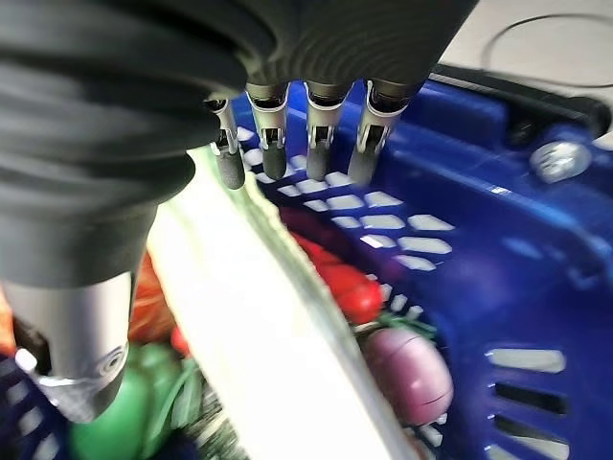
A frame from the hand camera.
<question>Give me the depth of the spot at column 189, row 364.
(A) 10.8 in
(B) 23.3 in</question>
<answer>(A) 10.8 in</answer>
<question>If you stretched a string from the spot at column 580, row 182 straight to the spot at column 291, row 47, how long would it be?
(A) 0.7 in
(B) 2.6 in
(C) 5.0 in
(D) 1.4 in</question>
<answer>(C) 5.0 in</answer>
<question>Would you say the spot at column 193, row 404 lies more than 7.2 in from where the camera is?
(A) Yes
(B) No</question>
<answer>(A) Yes</answer>
